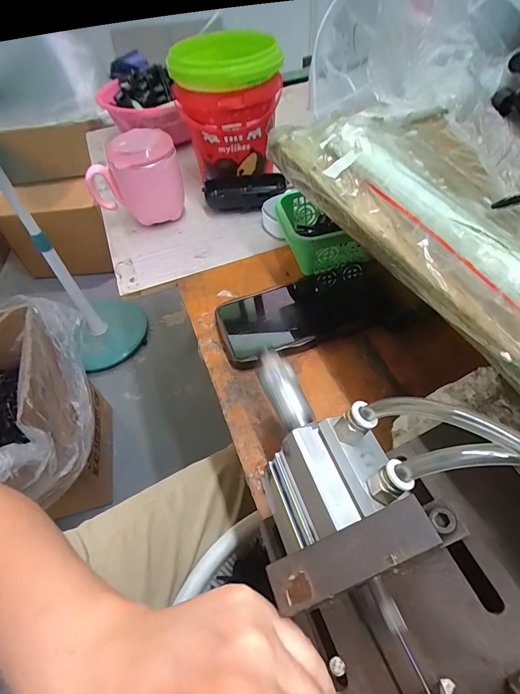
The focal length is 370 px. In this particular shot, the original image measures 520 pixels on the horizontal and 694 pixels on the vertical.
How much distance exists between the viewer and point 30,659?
15.0 cm

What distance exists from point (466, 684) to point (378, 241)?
0.22 metres

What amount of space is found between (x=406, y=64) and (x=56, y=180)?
145.2 cm

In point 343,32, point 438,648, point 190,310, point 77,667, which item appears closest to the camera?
point 77,667

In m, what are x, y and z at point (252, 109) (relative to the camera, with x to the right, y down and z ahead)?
(-0.009, -0.282, 0.435)

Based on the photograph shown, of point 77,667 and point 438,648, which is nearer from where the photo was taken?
point 77,667

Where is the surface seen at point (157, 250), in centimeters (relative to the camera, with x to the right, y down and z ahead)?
(-12.9, -12.0, 45.8)

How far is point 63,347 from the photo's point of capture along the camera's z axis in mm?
816

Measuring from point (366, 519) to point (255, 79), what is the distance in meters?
0.47

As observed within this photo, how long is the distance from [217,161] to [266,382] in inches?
14.06

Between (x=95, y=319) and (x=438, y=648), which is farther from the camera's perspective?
(x=95, y=319)

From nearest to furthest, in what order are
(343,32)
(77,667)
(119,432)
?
(77,667) → (343,32) → (119,432)

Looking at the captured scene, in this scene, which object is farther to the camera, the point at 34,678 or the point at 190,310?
the point at 190,310

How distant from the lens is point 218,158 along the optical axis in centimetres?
47.2

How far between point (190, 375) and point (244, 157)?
80.5 cm

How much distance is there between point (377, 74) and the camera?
0.27 meters

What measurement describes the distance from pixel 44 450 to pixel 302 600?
0.64 m

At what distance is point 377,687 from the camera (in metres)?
0.18

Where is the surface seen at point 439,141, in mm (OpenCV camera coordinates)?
(136, -155, 278)

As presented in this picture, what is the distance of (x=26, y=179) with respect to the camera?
1385 mm

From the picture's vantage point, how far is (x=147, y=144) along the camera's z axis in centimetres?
41.1

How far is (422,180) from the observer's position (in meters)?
0.23

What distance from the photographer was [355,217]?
0.761ft
